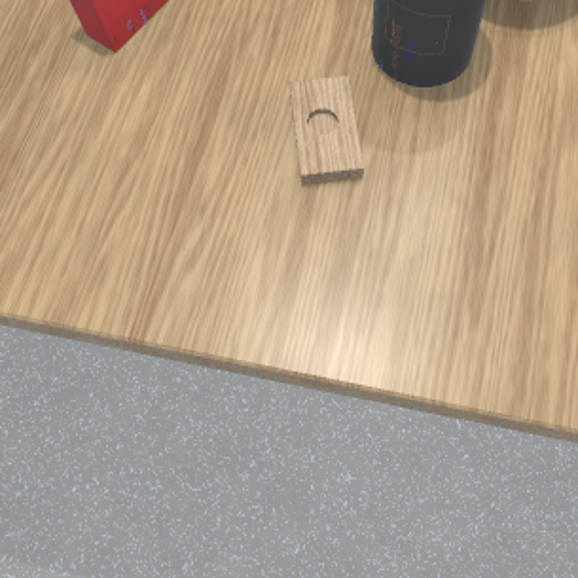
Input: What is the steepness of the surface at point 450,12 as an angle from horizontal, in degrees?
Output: approx. 90°
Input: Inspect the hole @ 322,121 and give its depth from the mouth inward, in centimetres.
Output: approx. 0.5 cm
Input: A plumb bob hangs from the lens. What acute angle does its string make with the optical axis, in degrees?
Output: approx. 20°
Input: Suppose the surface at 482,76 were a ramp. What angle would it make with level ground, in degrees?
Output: approx. 0°
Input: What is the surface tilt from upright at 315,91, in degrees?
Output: approx. 90°
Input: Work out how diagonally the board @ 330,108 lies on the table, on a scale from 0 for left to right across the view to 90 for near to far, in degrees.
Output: approx. 84°
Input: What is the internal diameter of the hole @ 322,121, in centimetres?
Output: approx. 1.9 cm
